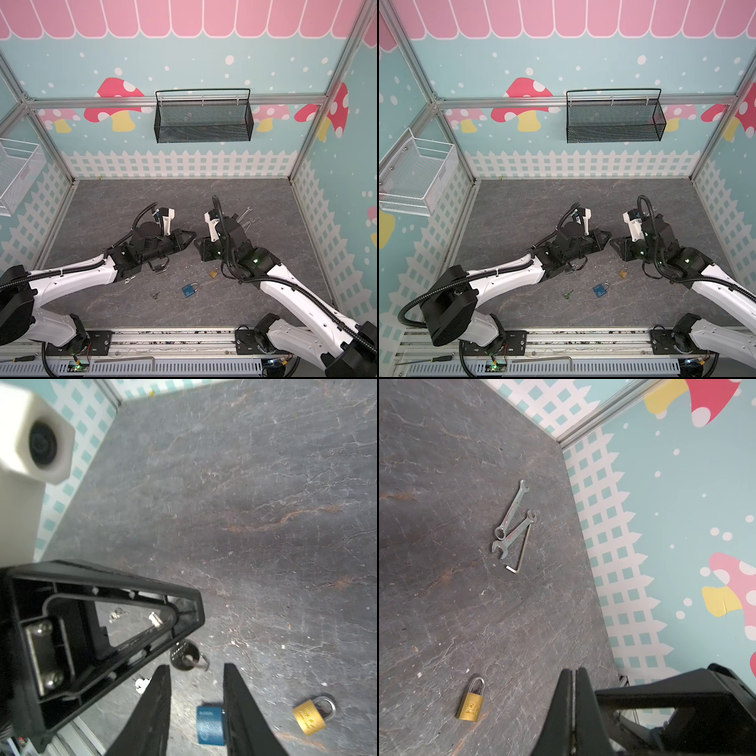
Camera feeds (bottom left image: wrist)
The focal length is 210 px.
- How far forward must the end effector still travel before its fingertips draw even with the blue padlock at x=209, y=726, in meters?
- roughly 0.083 meters
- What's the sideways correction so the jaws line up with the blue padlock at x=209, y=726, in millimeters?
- 17 millimeters right
